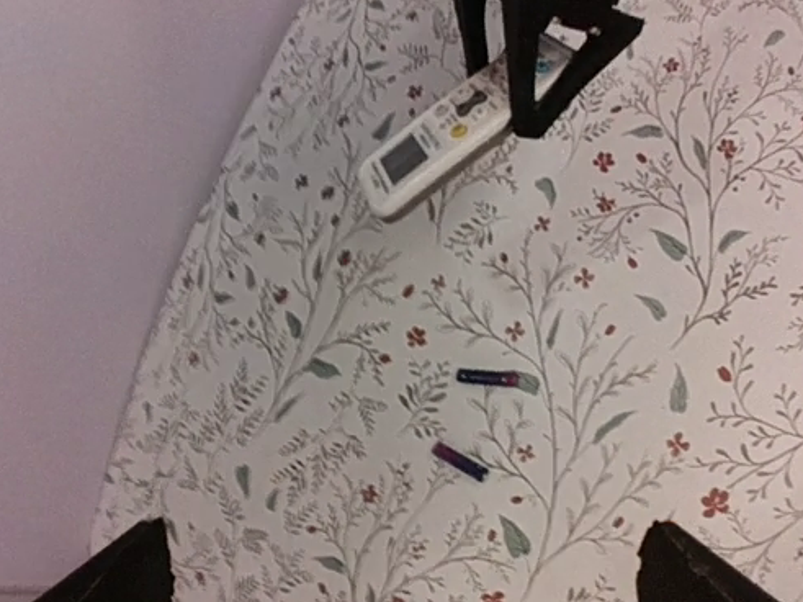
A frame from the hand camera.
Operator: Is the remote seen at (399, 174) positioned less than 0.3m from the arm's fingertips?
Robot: Yes.
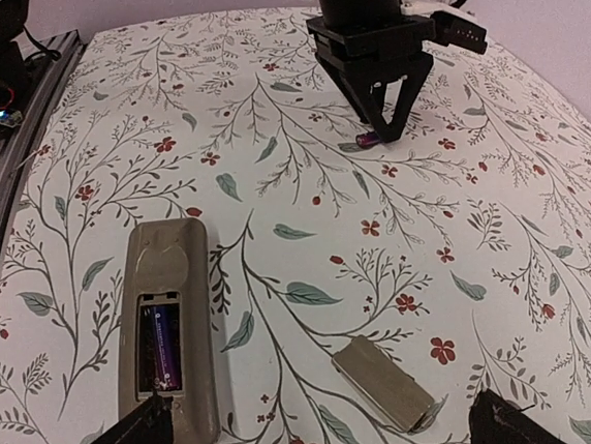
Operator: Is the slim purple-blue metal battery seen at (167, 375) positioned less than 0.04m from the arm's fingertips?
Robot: No.
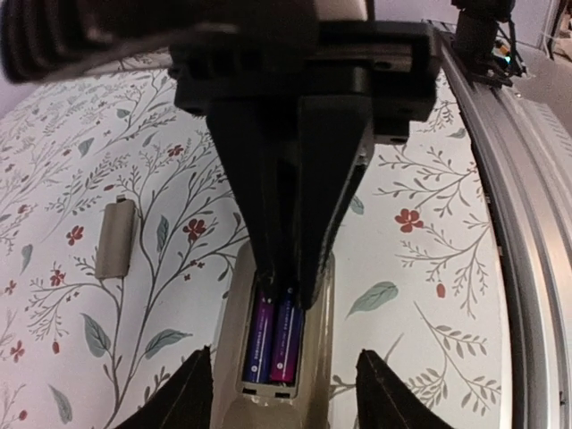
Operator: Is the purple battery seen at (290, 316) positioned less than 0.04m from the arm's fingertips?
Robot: Yes.
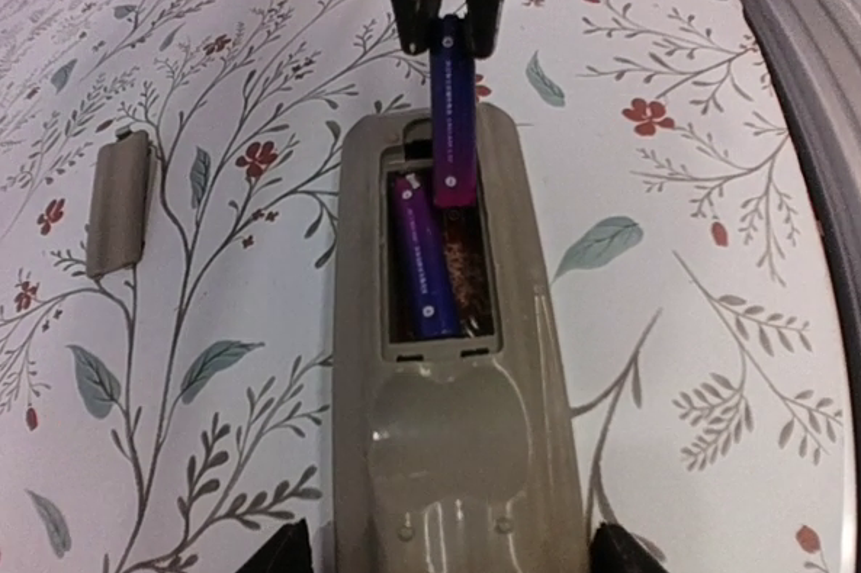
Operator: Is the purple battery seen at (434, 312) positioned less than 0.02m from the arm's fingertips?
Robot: No.
